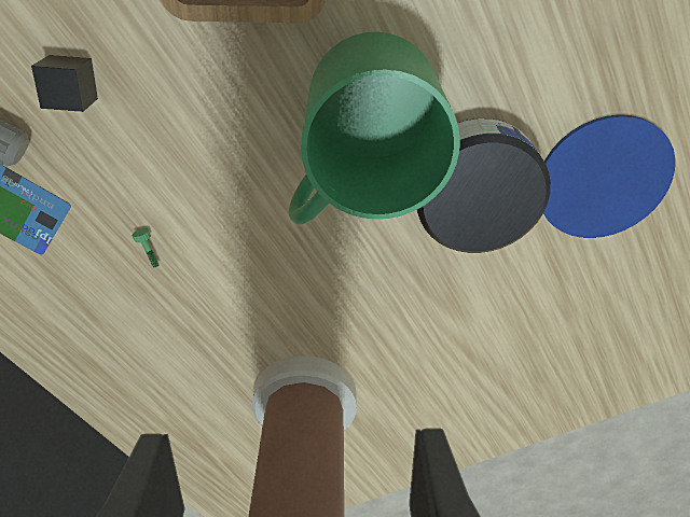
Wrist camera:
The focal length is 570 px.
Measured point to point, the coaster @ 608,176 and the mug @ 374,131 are 16.2 cm apart.
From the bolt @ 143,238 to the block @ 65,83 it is 11.6 cm.
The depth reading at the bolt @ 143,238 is 40.4 cm.
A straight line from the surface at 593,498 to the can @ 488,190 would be 182.1 cm long.
